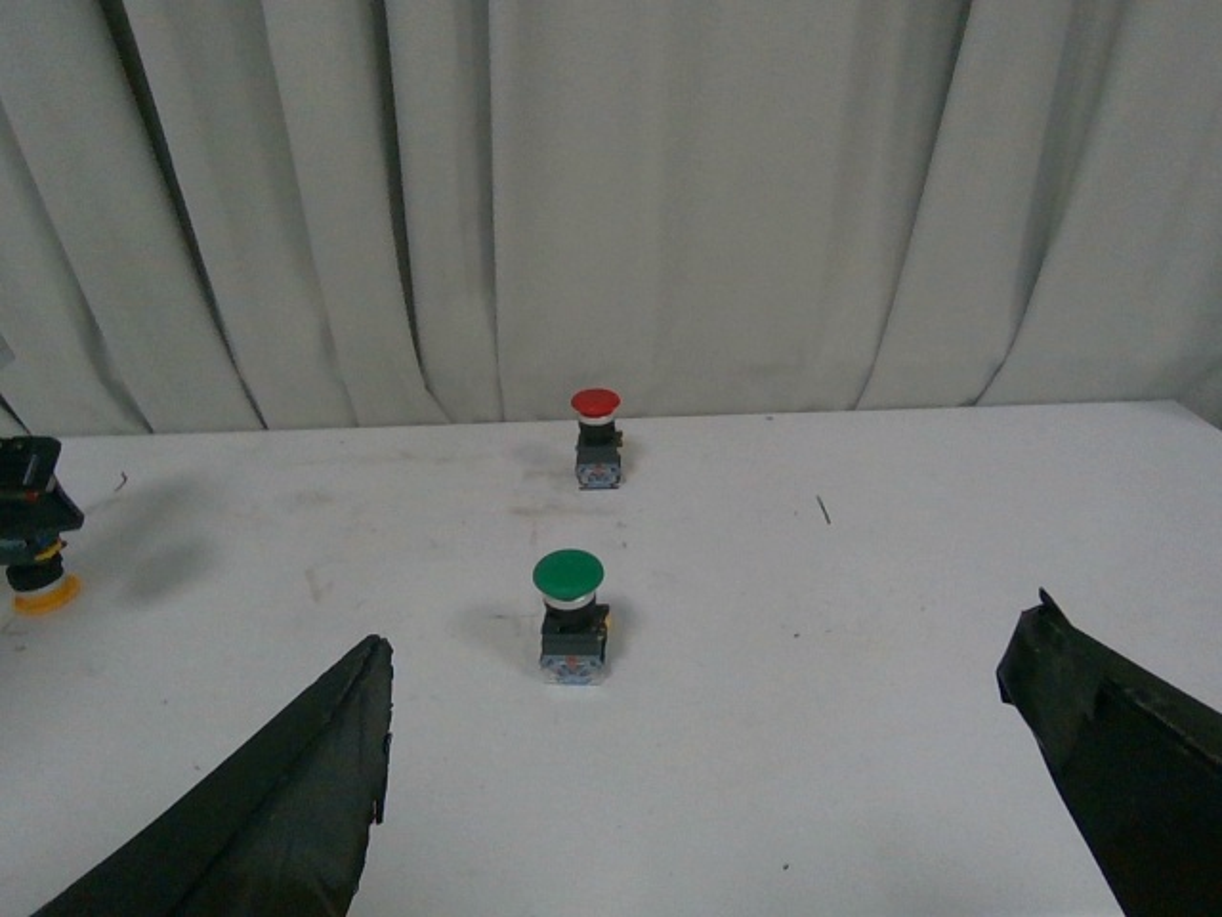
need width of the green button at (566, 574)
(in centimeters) 3.8
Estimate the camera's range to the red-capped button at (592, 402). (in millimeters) 589
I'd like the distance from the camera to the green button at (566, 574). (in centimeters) 41.6
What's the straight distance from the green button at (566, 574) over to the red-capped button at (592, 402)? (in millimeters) 204
